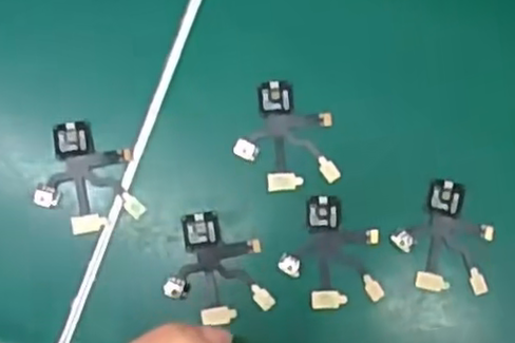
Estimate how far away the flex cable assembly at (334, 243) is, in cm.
23.3
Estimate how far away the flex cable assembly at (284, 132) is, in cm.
23.6
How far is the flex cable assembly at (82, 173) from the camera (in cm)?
23.3
